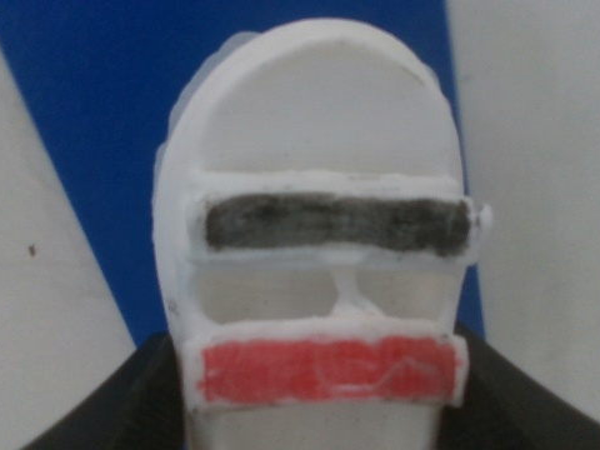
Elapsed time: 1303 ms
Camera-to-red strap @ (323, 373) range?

~8.6cm

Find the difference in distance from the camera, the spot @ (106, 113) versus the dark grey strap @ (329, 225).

~5.1cm

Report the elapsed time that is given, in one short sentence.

The elapsed time is 1303 ms.

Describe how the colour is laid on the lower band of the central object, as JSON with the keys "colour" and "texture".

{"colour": "red", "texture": "uneven and streaky, as if coloured by hand"}

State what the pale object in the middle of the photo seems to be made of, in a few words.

White plastic, perhaps 3D-printed

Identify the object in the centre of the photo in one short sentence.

It looks like a small white model of a sandal with two coloured straps.

